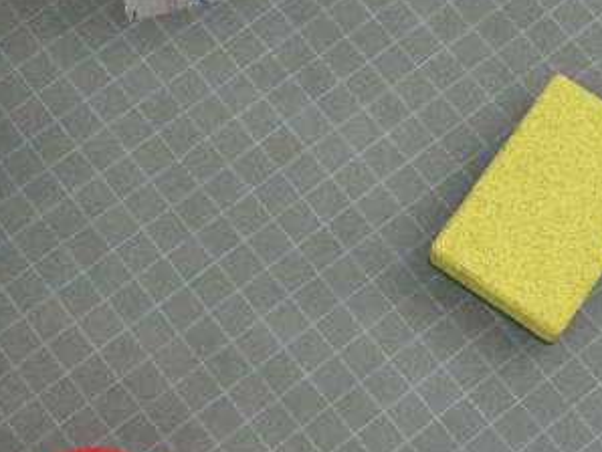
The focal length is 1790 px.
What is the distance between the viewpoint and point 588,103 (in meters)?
0.812

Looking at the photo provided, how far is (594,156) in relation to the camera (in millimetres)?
805

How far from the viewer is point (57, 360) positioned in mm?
799

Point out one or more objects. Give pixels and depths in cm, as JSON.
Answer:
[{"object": "sponge", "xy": [552, 208], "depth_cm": 79.7}]

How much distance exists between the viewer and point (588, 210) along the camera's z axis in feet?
2.615

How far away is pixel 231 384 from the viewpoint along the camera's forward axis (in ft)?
2.615

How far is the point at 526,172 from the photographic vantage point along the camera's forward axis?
2.631 feet
